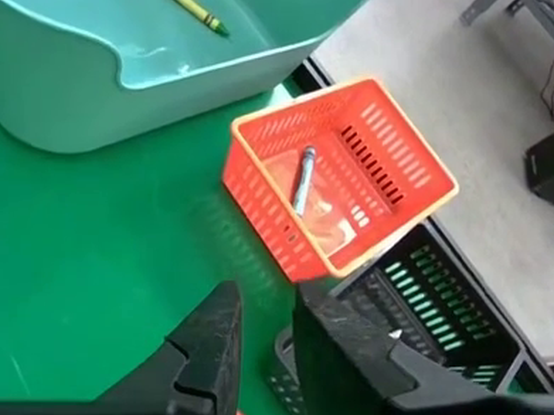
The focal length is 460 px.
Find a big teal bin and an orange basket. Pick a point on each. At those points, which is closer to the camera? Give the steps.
Big teal bin: at (95, 64), depth ≈ 20.0 cm
Orange basket: at (381, 180), depth ≈ 37.7 cm
Depths: 20.0 < 37.7
Closer to the camera: big teal bin
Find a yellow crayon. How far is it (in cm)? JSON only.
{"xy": [217, 27], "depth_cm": 38.5}
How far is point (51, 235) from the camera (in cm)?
26.2
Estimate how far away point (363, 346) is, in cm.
7.3
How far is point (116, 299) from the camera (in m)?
0.261
